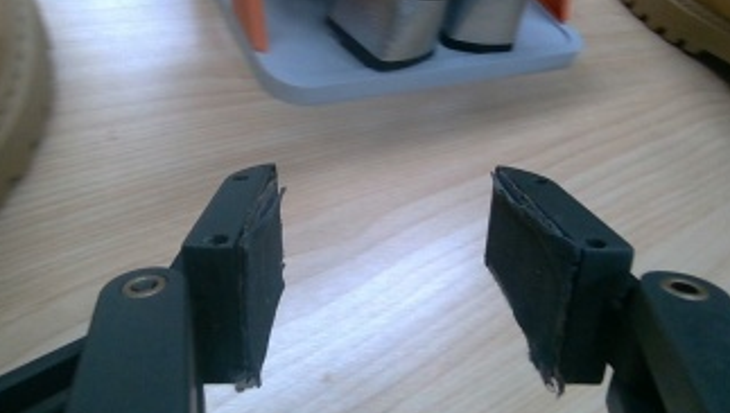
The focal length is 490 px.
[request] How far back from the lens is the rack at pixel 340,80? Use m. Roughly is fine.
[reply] 0.26 meters.
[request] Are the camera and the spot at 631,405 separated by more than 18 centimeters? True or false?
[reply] False.
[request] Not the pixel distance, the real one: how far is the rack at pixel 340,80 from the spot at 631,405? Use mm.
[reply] 213 millimeters.
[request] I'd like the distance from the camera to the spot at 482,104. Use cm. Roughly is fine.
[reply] 29 centimeters.
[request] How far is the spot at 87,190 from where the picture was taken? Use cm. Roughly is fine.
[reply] 19 centimeters.
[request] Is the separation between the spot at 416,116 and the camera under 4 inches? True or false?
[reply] False.
